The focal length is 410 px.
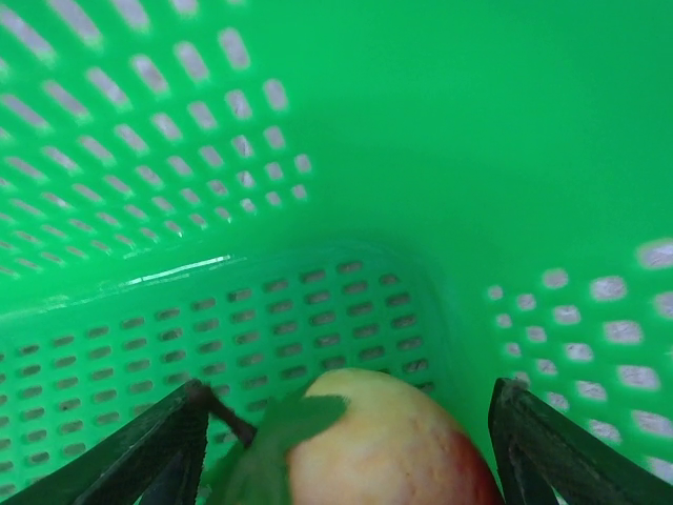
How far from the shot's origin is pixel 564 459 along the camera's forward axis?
0.063 meters

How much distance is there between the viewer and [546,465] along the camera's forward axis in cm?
6.9

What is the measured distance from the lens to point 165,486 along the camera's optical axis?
80 millimetres

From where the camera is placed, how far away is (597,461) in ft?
0.193

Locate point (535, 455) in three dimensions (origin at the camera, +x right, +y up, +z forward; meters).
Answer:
(0.035, -0.036, 0.073)

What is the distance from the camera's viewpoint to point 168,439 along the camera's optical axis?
0.245 feet

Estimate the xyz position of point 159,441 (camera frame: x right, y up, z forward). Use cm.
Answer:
(-3.2, -3.3, 7.1)

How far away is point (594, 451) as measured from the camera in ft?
0.201

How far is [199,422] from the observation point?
9.0 centimetres

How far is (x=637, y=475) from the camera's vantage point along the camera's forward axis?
56 millimetres

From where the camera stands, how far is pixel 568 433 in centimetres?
6.6
